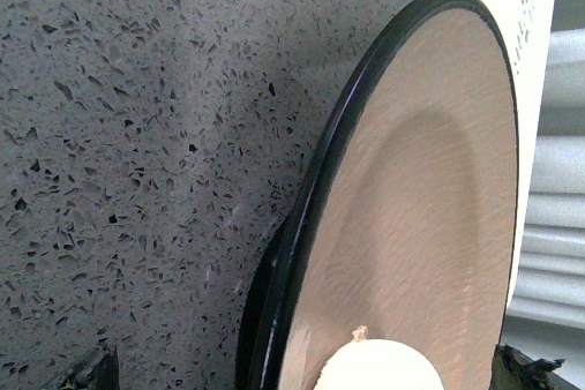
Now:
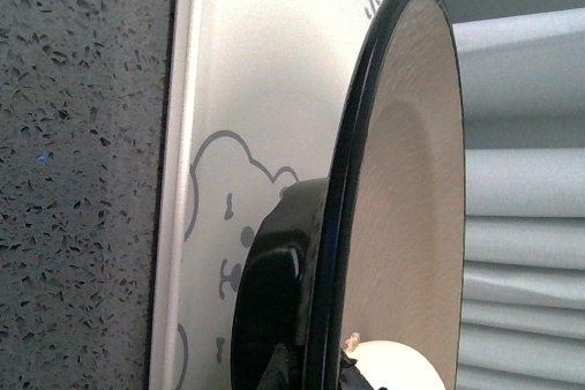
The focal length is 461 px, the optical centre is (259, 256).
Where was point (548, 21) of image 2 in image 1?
out of view
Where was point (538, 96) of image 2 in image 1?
out of view
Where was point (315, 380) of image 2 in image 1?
on the gripper
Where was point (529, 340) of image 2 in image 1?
out of view
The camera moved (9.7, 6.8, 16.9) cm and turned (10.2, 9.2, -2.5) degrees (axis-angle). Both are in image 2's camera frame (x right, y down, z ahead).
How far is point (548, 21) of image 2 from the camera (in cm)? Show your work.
Match in image 1: out of view, so can't triangulate
Estimated depth ~ 33.4 cm
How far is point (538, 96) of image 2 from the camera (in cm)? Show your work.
Match in image 1: out of view, so can't triangulate
Estimated depth ~ 36.1 cm
